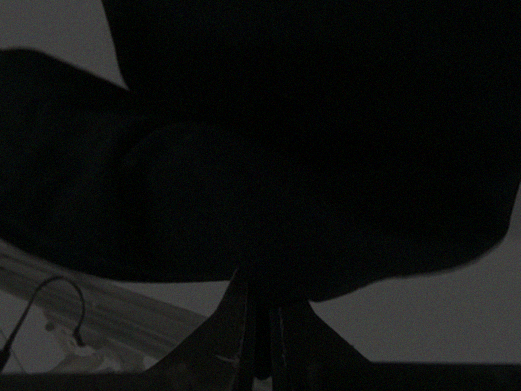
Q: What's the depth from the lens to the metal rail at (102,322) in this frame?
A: approximately 0.580 m
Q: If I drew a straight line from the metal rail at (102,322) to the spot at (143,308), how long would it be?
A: approximately 0.102 m
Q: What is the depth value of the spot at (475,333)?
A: approximately 0.272 m
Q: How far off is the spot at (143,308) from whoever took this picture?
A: approximately 0.506 m
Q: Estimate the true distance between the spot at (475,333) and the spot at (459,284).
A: approximately 0.030 m
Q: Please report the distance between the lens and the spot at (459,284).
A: approximately 0.264 m
